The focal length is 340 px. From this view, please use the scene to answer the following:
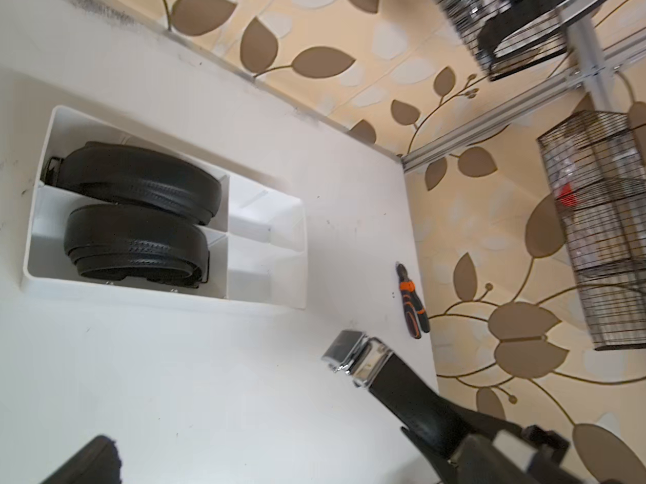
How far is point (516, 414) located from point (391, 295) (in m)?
0.347

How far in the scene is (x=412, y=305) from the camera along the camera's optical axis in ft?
2.499

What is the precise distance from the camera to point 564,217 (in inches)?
27.43

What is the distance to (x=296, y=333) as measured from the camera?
532mm

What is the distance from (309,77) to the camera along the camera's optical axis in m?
0.668

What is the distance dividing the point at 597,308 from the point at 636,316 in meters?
0.050

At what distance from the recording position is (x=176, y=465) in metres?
0.358

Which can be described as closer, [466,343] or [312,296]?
[312,296]

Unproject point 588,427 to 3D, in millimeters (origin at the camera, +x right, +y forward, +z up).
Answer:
(486, 669, -324)

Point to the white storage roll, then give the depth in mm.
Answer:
(262, 219), 537 mm

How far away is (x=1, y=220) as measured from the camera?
0.302 meters

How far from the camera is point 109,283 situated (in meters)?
0.348

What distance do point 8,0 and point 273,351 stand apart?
501 millimetres

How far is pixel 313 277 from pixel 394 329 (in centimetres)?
23.7

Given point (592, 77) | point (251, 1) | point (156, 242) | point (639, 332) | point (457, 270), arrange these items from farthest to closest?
point (457, 270)
point (592, 77)
point (639, 332)
point (251, 1)
point (156, 242)

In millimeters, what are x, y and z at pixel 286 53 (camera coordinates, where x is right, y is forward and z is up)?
(-67, 615, 309)

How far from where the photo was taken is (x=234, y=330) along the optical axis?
0.455 m

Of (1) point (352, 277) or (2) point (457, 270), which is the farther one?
(2) point (457, 270)
